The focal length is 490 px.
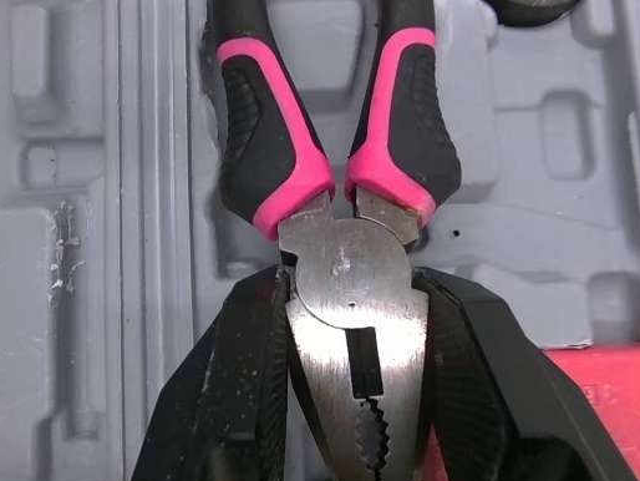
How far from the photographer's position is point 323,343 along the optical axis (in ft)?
0.275

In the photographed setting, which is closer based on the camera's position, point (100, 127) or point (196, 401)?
point (196, 401)

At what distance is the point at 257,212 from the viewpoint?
0.296 feet

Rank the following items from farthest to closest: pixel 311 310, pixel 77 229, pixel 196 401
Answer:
1. pixel 77 229
2. pixel 311 310
3. pixel 196 401

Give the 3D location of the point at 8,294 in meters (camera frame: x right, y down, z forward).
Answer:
(-0.069, 0.012, 0.106)

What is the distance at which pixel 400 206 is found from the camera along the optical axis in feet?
0.299

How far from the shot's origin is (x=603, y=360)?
0.106m

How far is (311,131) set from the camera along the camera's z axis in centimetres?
9.6

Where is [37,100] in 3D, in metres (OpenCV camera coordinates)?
(-0.071, -0.035, 0.120)

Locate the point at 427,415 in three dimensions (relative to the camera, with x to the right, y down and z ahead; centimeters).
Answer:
(1.8, 3.0, 8.3)

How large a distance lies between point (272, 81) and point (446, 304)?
55 mm

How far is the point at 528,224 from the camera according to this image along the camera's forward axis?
0.121 metres

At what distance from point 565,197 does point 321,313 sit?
0.076 meters

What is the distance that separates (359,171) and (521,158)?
0.054 metres

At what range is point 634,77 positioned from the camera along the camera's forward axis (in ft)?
0.403

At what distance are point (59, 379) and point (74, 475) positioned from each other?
0.073ft

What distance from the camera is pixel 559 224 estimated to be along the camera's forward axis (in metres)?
0.121

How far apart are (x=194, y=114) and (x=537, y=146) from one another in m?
0.086

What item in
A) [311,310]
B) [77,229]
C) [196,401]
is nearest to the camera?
[196,401]

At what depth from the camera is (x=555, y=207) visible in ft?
0.399

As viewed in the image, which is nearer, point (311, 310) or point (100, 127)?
point (311, 310)

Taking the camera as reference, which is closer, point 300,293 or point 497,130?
point 300,293

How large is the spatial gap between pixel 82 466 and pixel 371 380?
7.2 cm
